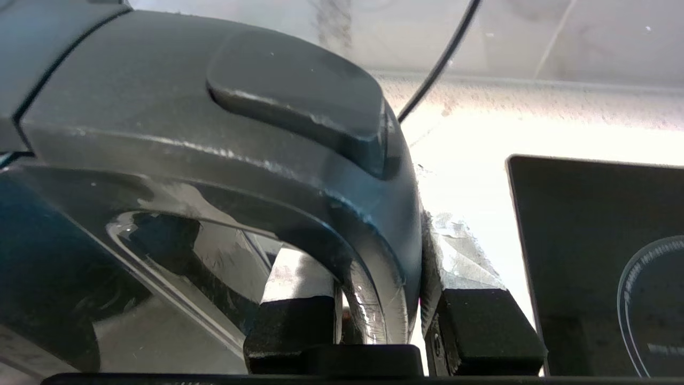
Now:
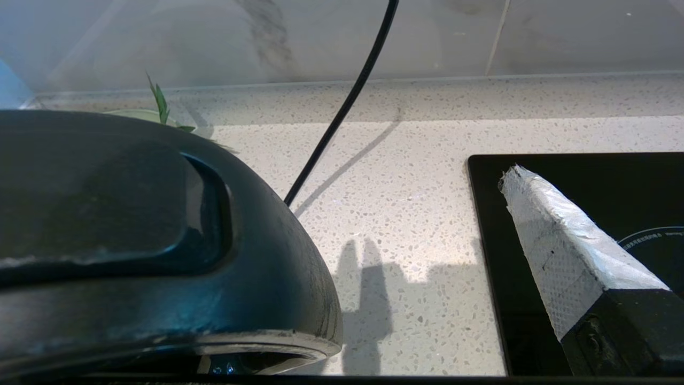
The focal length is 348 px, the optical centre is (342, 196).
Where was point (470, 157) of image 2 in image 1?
[512, 156]
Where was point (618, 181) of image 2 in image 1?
[647, 190]
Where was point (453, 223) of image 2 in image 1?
[490, 214]
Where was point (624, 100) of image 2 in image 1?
[661, 115]
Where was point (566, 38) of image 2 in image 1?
[617, 51]
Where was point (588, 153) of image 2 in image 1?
[621, 161]
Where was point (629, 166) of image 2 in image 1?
[659, 177]
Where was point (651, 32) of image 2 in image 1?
out of view
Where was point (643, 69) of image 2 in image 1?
out of view
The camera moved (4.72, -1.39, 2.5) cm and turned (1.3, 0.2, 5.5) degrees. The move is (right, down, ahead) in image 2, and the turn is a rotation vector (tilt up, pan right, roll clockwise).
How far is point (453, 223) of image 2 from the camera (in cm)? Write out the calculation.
Match in image 1: (490, 214)
Lens distortion: small
Corrected for the turn = (490, 214) rotated by (-1.3, -0.2, -5.5) degrees = (490, 208)
Parallax in x = 490 - 453 = 37 px
Pixels from centre = 490 - 342 = 148 px
Depth = (focal length × move right - pixels from centre × move ahead) / parallax = (348 × 4.72 - 148 × 2.5) / 37 = (1642.56 - 370) / 37 = 1272.56 / 37 = 34.4 cm
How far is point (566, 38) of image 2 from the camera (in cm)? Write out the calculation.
Match in image 1: (617, 51)
Lens distortion: small
Corrected for the turn = (617, 51) rotated by (-1.3, -0.2, -5.5) degrees = (598, 35)
Parallax in x = 598 - 566 = 32 px
Pixels from centre = 598 - 342 = 256 px
Depth = (focal length × move right - pixels from centre × move ahead) / parallax = (348 × 4.72 - 256 × 2.5) / 32 = (1642.56 - 640) / 32 = 1002.56 / 32 = 31.3 cm
